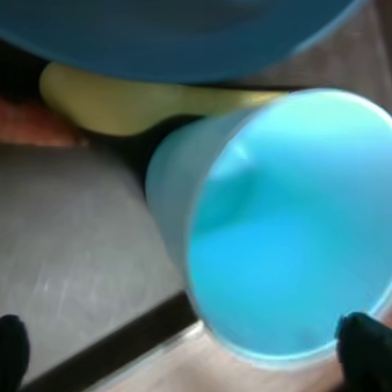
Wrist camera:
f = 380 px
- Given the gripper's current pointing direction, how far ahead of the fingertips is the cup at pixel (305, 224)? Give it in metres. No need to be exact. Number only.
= 0.06
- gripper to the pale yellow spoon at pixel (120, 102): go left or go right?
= left
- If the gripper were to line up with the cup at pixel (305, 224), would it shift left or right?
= right
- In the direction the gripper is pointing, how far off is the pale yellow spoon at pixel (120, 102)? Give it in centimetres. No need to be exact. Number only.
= 8
